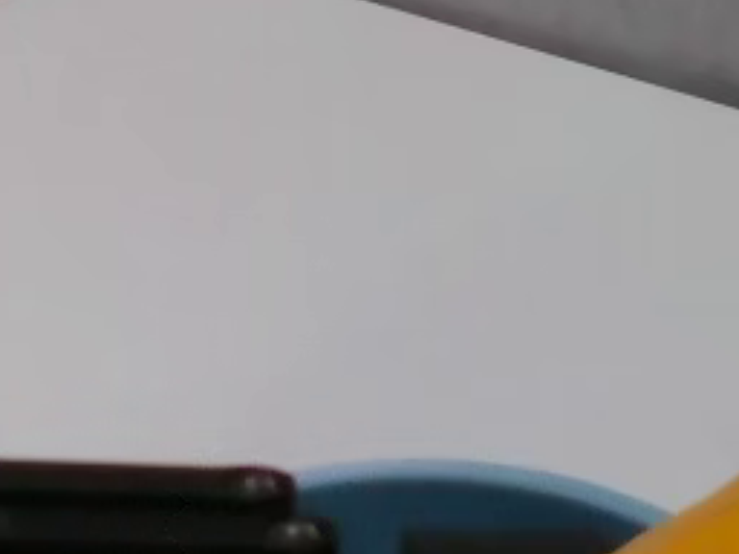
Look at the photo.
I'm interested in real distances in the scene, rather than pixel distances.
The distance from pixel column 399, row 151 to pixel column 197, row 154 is 3.0 inches.
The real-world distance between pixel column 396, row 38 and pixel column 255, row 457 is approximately 10.5 inches.
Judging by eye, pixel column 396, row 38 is 28.2 inches from the camera.
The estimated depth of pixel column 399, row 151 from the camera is 25.0 inches.
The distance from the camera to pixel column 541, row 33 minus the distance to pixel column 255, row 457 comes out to 8.3 inches.
